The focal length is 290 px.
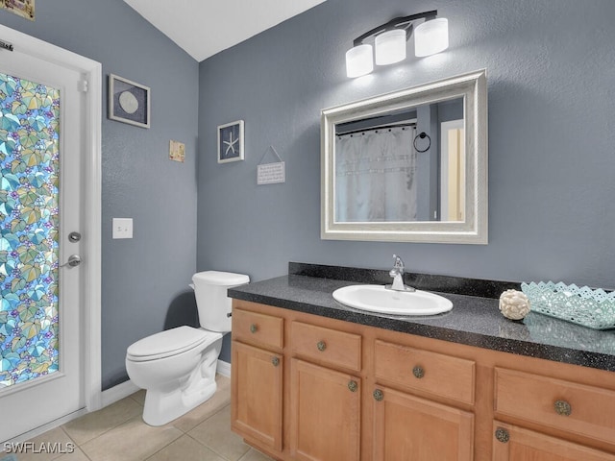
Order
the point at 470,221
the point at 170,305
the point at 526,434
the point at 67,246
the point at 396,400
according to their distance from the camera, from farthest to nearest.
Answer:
1. the point at 170,305
2. the point at 67,246
3. the point at 470,221
4. the point at 396,400
5. the point at 526,434

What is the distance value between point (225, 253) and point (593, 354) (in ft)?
6.63

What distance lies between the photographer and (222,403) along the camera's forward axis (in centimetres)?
192

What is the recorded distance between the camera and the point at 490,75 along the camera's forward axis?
1.30 metres

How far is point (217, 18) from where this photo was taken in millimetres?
1961

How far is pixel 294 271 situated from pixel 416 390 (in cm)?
103

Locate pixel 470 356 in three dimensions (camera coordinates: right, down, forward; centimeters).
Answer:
(50, 38, 89)

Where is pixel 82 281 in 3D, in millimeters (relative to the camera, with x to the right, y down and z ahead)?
(-1369, 312, 1785)

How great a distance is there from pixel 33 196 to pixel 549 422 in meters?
2.40

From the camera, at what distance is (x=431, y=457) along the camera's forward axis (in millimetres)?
953

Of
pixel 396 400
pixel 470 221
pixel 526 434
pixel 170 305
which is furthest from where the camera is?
pixel 170 305

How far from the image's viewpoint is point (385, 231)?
155 cm

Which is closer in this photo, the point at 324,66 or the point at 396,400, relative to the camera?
the point at 396,400

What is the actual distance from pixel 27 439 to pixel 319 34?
279 centimetres

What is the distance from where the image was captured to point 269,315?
4.33ft

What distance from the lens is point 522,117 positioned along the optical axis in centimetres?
124

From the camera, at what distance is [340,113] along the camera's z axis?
1.67 meters

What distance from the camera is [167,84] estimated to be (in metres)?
2.19

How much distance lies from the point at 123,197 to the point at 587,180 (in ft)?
8.03

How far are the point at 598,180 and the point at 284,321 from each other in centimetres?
135

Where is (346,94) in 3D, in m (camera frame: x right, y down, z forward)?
(0.22, -0.78, 1.68)

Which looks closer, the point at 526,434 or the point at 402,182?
the point at 526,434

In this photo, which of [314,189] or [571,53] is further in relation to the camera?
[314,189]
